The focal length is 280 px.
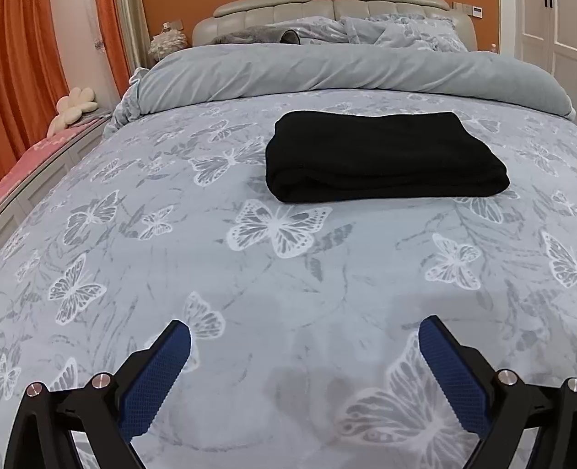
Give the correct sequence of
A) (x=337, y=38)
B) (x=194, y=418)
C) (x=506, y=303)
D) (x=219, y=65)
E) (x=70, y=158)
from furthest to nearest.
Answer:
(x=70, y=158), (x=337, y=38), (x=219, y=65), (x=506, y=303), (x=194, y=418)

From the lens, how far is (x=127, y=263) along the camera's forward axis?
0.978 feet

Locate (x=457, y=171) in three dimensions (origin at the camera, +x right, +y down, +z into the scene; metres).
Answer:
(0.202, -0.076, 0.289)

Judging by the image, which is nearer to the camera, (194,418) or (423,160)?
(194,418)

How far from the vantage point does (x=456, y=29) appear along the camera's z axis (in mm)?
1142

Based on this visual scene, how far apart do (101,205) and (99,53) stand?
1.783 m

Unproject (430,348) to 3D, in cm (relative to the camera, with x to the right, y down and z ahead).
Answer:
(5.7, 4.7, 9.7)

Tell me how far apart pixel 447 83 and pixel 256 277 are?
82.0cm

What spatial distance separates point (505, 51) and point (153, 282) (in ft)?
8.447

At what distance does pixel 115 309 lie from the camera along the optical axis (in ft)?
0.808

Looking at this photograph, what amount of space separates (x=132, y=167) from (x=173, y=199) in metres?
0.228

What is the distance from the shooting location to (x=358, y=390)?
168 millimetres

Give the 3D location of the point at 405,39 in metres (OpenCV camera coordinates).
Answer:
(0.493, -0.851, 0.926)

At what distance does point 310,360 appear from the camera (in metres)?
0.191

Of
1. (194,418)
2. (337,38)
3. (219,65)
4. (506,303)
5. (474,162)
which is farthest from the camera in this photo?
(337,38)

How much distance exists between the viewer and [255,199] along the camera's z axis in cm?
35.7

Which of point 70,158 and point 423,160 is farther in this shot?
point 70,158

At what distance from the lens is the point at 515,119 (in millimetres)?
533

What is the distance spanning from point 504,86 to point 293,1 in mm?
1358

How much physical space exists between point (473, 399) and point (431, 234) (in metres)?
0.232

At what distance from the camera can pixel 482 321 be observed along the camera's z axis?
7.19 inches

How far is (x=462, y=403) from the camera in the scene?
0.066 metres

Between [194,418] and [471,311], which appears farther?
[471,311]
